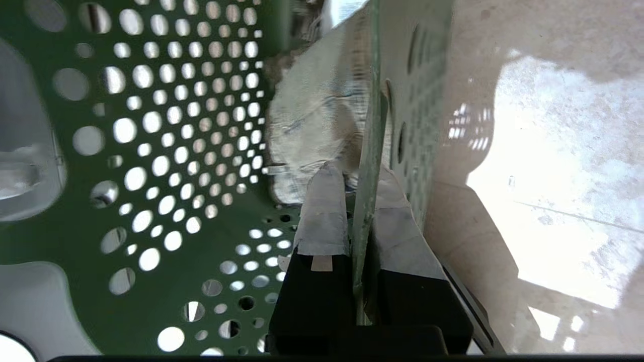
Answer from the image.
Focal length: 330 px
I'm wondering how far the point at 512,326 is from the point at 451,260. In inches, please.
roughly 6.5 in
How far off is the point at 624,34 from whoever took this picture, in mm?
roughly 436 mm
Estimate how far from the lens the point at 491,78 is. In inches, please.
roughly 20.1 in
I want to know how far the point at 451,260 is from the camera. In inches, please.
roughly 24.4 in
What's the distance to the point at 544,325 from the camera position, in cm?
roughly 58.4 cm
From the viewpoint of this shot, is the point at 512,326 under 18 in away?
no
